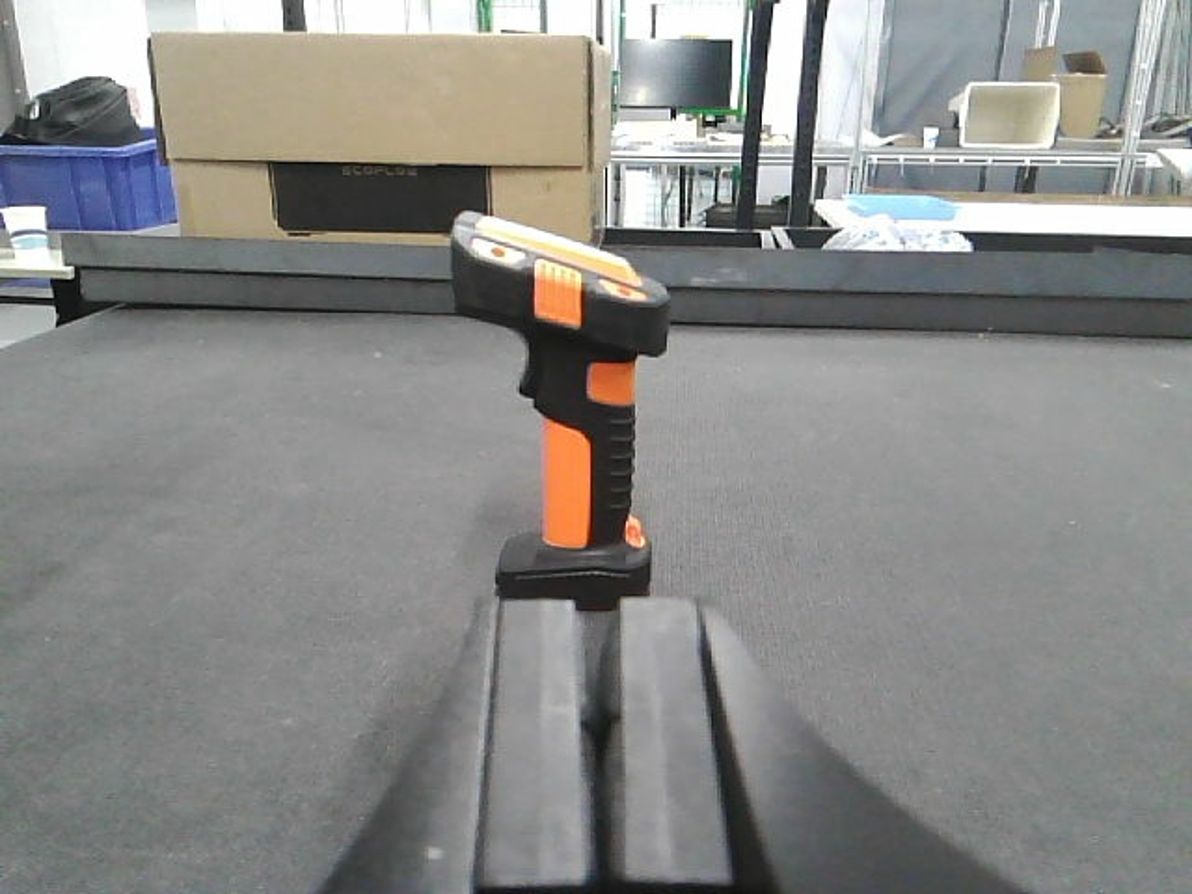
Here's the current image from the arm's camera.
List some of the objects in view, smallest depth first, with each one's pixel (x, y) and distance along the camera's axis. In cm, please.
- orange black handheld scanner: [583, 315]; 39.8 cm
- brown cardboard box: [321, 136]; 102.5 cm
- blue plastic crate: [95, 189]; 174.9 cm
- black backpack: [88, 110]; 180.9 cm

